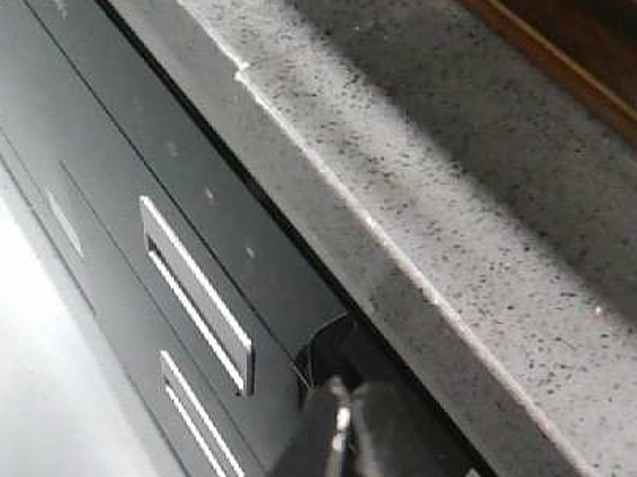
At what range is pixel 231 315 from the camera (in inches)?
21.42

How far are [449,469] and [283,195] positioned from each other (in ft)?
0.454

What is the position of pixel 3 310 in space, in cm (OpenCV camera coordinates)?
(-50.3, 11.5, 127.3)

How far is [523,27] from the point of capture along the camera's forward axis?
33.7cm

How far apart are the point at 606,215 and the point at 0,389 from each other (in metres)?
1.098

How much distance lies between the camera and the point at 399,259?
27.7 centimetres

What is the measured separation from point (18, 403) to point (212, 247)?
0.801 m

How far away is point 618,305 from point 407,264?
0.247 feet

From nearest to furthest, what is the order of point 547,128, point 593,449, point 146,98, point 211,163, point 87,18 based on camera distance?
point 593,449 → point 547,128 → point 211,163 → point 146,98 → point 87,18

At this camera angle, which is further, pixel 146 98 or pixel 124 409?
pixel 124 409

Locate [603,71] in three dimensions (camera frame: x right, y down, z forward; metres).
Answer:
(0.116, -0.068, 0.311)

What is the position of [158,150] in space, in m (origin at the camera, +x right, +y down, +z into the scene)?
(-0.108, -0.059, 0.528)

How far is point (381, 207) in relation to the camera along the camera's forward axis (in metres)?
0.290

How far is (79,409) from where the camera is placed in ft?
3.871

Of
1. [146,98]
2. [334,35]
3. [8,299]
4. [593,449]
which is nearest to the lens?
[593,449]

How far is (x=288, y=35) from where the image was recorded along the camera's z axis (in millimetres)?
348

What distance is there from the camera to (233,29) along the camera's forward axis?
1.138 ft

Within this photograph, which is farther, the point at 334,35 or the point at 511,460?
the point at 334,35

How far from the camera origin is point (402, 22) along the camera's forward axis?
36.1cm

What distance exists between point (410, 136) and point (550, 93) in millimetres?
72

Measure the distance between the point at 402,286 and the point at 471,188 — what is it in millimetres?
50

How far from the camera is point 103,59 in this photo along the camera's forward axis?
55.3 centimetres

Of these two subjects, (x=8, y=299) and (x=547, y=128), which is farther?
(x=8, y=299)
